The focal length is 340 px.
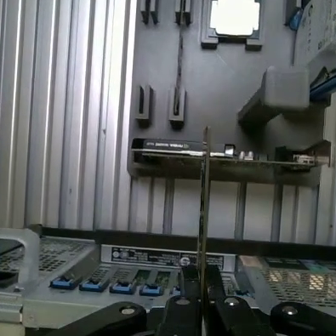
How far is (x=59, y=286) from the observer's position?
0.225 m

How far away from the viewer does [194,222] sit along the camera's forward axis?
366 millimetres

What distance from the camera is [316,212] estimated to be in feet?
1.179

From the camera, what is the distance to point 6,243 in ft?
0.981

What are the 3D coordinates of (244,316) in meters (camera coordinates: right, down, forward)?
(0.023, 0.044, 0.097)

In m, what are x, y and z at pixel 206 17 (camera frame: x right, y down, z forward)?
(0.040, -0.156, 0.349)

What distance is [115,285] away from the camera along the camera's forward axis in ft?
0.749

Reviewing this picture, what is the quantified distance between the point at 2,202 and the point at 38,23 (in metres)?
0.206

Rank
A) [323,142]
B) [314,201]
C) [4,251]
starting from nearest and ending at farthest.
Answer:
[323,142]
[4,251]
[314,201]

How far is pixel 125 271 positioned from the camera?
0.332 meters

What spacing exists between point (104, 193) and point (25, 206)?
91 mm

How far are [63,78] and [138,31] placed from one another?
99 mm

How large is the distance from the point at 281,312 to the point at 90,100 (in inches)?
12.72

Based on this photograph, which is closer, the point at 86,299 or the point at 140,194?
the point at 86,299

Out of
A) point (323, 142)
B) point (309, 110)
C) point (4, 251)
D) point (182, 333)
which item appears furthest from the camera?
point (309, 110)

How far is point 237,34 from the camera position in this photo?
1.129 feet

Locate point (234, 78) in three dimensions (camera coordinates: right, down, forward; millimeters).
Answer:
(70, -94, 355)

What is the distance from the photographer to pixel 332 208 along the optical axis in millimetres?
358

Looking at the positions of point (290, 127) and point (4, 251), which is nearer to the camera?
point (4, 251)

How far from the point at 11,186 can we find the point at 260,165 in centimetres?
27.3

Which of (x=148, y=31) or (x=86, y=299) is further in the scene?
(x=148, y=31)

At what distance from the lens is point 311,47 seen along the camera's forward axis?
0.298 m

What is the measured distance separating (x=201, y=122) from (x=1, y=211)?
245 millimetres
